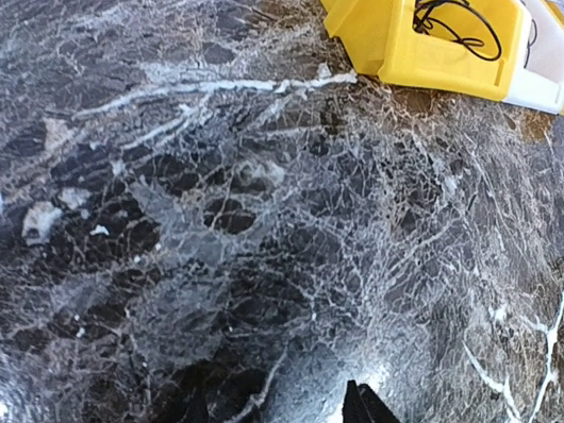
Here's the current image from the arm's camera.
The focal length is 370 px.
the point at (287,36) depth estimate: 0.189 m
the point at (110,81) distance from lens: 0.137 m
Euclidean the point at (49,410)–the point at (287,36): 0.206 m
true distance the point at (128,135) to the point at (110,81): 0.030 m
